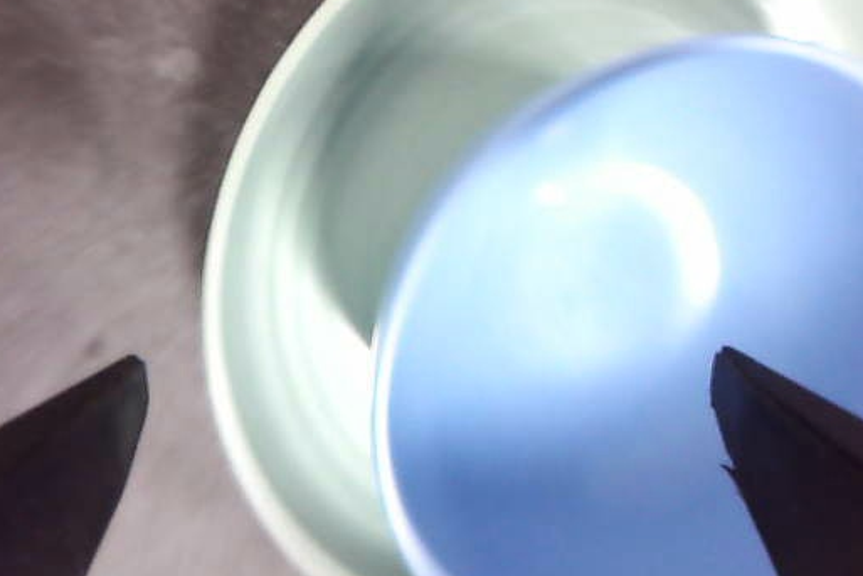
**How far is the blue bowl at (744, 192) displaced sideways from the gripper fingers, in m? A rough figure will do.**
0.08 meters right

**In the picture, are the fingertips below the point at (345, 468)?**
no

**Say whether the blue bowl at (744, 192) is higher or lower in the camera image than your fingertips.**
higher

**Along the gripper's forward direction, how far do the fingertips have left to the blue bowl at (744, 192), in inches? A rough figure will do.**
3 inches

